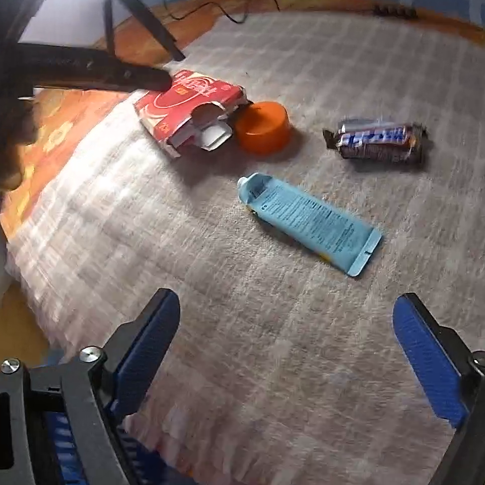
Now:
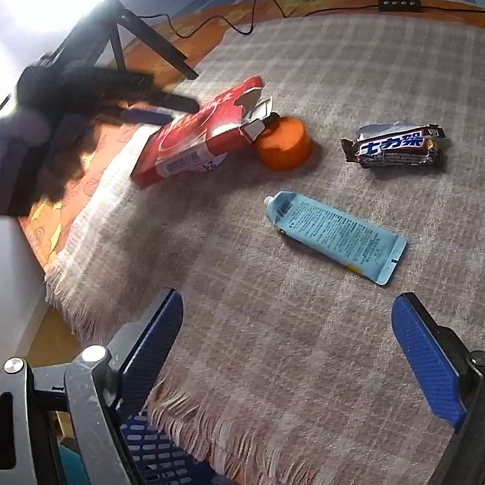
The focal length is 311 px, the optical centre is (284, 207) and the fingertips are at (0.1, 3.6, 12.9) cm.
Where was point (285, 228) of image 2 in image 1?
[257, 210]
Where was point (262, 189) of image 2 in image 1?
[237, 170]
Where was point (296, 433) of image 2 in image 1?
[254, 428]
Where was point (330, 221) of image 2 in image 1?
[305, 207]
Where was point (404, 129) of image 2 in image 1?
[387, 125]
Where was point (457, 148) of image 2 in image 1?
[439, 150]
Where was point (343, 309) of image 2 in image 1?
[311, 298]
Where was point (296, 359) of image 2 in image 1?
[258, 348]
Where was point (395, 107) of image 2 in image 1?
[380, 104]
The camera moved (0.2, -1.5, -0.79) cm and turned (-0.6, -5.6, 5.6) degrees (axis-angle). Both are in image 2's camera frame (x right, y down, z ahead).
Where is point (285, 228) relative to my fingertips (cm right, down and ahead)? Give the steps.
Match in image 1: (257, 210)
Lens distortion: small
Corrected for the turn = (257, 210) rotated by (0.6, 5.6, -5.6) degrees = (288, 208)
Shift in y = 208 − 228 = -20 px
Pixels from centre = 208 − 207 = 1 px
Depth = (focal length × move down − pixels from centre × move ahead) / shift = (311 × (-1.5) − 1 × (-0.79)) / (-20) = (-466.5 − (-0.79)) / (-20) = -465.71 / (-20) = 23.3 cm
Right of the camera = (x − centre x) × depth / focal length = (285 − 284) × 23.3 / 311 = 0.1 cm
Down from the camera = (y − centre y) × depth / focal length = (228 − 207) × 23.3 / 311 = 1.6 cm
Offset = (right, down, depth) − fingertips = (0.1, 1.6, 23.3) − (0.1, 3.6, 12.9) = (0.0, -2.0, 10.4) cm
If I closed now, would that point be between the fingertips? no
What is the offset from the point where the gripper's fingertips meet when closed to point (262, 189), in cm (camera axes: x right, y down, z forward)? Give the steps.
Match in image 1: (237, 170)
Lens distortion: small
Corrected for the turn = (237, 170) rotated by (0.6, 5.6, -5.6) degrees = (264, 170)
Shift in y = 170 − 189 = -19 px
Pixels from centre = 170 − 207 = -37 px
Depth = (focal length × move down − pixels from centre × move ahead) / shift = (311 × (-1.5) − (-37) × (-0.79)) / (-19) = (-466.5 − 29.23) / (-19) = -495.73 / (-19) = 26.1 cm
Right of the camera = (x − centre x) × depth / focal length = (262 − 284) × 26.1 / 311 = -1.8 cm
Down from the camera = (y − centre y) × depth / focal length = (189 − 207) × 26.1 / 311 = -1.5 cm
Offset = (right, down, depth) − fingertips = (-1.8, -1.5, 26.1) − (0.1, 3.6, 12.9) = (-1.9, -5.1, 13.2) cm
If I closed now, would that point be between the fingertips? no
